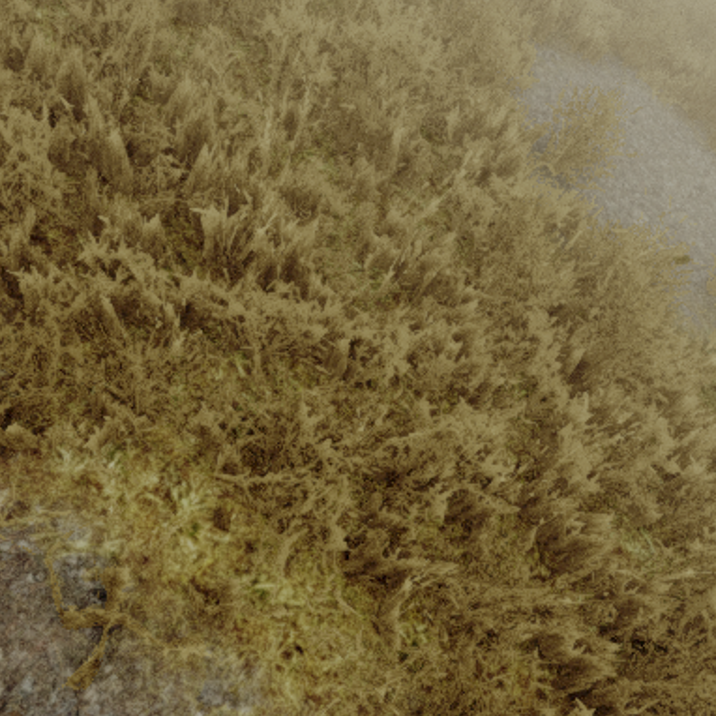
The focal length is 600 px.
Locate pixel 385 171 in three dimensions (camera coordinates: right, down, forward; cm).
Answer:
(20, -122, 409)

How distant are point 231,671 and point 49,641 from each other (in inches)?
26.4

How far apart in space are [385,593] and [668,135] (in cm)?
613

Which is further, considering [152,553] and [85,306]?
[85,306]

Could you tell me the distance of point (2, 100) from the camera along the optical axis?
2.97 metres

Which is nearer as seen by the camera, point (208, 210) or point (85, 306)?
point (85, 306)

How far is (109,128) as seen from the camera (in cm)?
309

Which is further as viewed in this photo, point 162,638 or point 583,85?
point 583,85

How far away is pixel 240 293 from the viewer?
284 centimetres

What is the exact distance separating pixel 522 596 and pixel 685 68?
284 inches

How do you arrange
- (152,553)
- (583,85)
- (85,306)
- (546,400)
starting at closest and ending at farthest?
(152,553) < (85,306) < (546,400) < (583,85)

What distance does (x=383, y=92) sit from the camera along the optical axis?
13.6 ft

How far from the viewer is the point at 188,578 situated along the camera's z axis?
2.46 meters

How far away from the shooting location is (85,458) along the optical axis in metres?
2.55

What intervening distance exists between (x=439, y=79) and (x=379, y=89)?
17.3 inches

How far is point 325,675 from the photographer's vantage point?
2.46m

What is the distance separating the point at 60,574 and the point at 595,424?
2735 mm

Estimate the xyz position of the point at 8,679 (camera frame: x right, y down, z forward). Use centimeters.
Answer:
(-121, 112, 208)

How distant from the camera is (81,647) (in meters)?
2.20

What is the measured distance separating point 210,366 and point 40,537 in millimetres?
1042

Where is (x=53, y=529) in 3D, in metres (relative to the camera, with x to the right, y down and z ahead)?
(-1.18, 0.68, 2.37)

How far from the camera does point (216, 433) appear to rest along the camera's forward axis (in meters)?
2.60

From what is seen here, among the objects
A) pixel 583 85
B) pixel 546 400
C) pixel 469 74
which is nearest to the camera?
pixel 546 400
